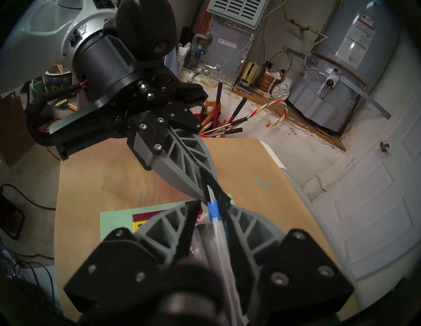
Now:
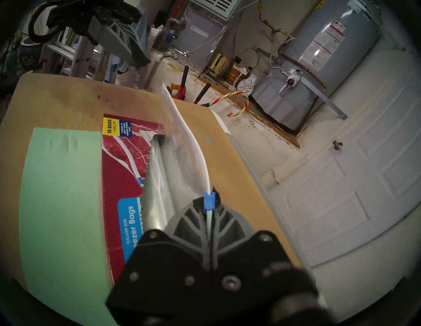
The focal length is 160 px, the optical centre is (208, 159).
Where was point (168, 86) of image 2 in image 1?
[203, 104]
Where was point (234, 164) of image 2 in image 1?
[295, 207]
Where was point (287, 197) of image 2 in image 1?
[335, 205]
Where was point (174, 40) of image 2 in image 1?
[202, 56]
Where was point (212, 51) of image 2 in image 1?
[242, 61]
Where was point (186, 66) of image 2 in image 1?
[220, 83]
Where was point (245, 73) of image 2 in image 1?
[279, 77]
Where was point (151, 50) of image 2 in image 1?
[182, 70]
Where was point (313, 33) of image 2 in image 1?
[344, 29]
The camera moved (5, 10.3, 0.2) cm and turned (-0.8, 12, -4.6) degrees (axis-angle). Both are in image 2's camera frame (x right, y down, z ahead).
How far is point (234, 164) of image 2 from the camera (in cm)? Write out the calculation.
In image 1: (295, 207)
Lens distortion: too large to triangulate
Estimated depth ≈ 37.1 cm
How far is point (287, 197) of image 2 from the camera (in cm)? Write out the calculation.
In image 1: (335, 205)
Lens distortion: too large to triangulate
Estimated depth ≈ 137.5 cm
